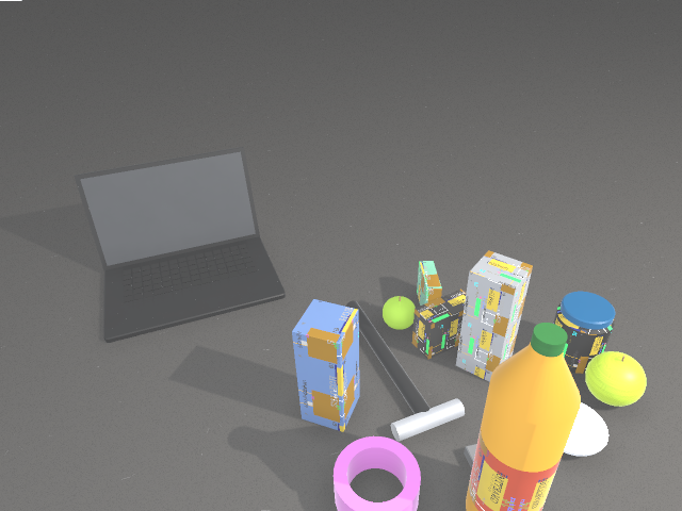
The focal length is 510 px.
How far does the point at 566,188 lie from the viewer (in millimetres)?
1354

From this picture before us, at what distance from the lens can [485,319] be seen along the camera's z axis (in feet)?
2.54

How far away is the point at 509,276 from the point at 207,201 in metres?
0.67

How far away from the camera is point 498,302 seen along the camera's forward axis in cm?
74.3

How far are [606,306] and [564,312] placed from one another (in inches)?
2.65

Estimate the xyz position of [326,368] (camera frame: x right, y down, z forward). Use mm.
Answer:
(-19, 153, 694)

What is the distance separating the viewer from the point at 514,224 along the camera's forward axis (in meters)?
1.22

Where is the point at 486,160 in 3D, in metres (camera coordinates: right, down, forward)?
(0.427, -0.280, 1.511)

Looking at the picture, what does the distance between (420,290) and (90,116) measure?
5.077 ft

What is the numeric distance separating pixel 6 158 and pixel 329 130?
102.9cm

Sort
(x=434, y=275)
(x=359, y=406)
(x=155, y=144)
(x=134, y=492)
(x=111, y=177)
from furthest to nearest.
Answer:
(x=155, y=144)
(x=111, y=177)
(x=434, y=275)
(x=359, y=406)
(x=134, y=492)

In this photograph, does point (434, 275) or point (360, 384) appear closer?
point (360, 384)

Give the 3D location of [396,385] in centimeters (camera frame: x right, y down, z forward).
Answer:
(8.9, 20.7, 81.4)

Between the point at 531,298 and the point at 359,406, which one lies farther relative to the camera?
the point at 531,298

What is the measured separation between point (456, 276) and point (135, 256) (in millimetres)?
682

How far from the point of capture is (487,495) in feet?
1.94

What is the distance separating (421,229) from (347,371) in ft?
1.87

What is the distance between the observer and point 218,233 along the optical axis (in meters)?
1.15

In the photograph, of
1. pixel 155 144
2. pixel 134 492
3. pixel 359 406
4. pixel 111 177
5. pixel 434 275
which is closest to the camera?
pixel 134 492

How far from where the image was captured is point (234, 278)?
1.06 m

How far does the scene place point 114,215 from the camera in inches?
41.83

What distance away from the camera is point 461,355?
841mm
